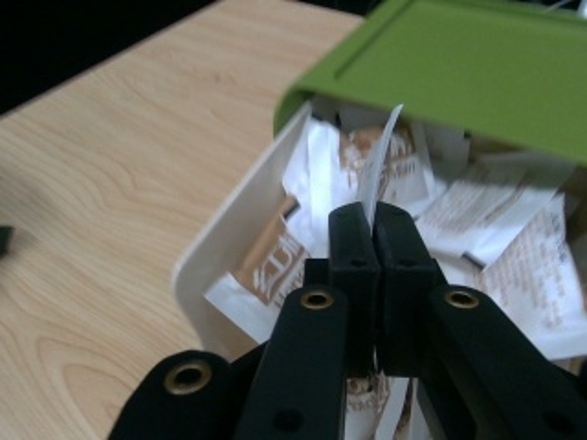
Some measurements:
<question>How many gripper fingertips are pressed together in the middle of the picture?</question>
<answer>Two</answer>
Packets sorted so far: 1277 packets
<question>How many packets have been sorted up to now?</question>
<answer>1277 packets</answer>
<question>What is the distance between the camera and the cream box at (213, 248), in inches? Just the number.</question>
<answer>6.1</answer>
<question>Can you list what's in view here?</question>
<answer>A black gripper, a pale box with a green cover, several white and brown paper packets, and a light wood-grain tabletop.</answer>
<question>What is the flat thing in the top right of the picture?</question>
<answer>A green lid or cover</answer>
